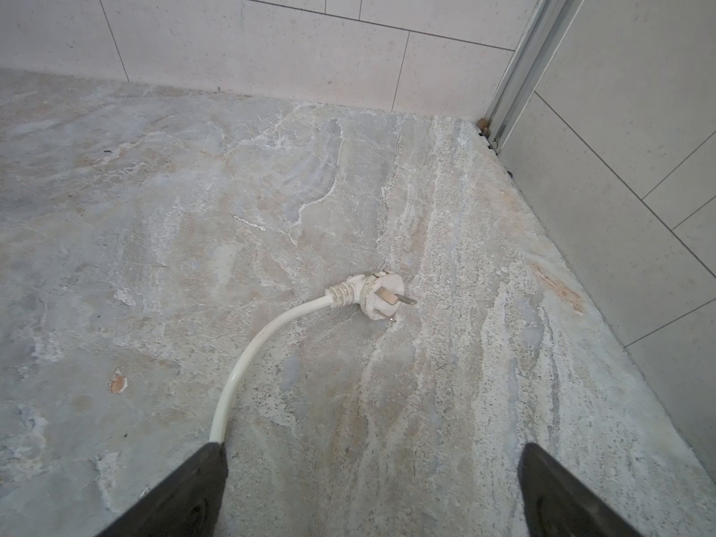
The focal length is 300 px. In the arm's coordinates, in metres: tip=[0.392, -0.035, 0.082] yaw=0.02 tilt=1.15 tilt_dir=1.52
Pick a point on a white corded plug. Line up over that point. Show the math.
White corded plug: pixel (380, 297)
Where the gripper would land: (336, 494)
Offset right in the picture ≈ 0.021 m
Offset up in the picture ≈ 0.099 m
Picture right, in the arm's axes = (cos(yaw), sin(yaw)) = (cos(0.02), sin(0.02)) = (1.000, 0.020)
Picture up, in the arm's axes = (-sin(yaw), cos(yaw)) = (-0.020, 1.000)
Move = offset right × picture right + offset up × picture up = 0.021 × (1.000, 0.020) + 0.099 × (-0.020, 1.000) = (0.019, 0.099) m
Goal = tip + move = (0.392, -0.035) + (0.019, 0.099) = (0.411, 0.064) m
Distance to move = √(0.019² + 0.099²) = 0.101 m
Lined up already (within 0.02 m)? 0.101 ≥ 0.02, so no
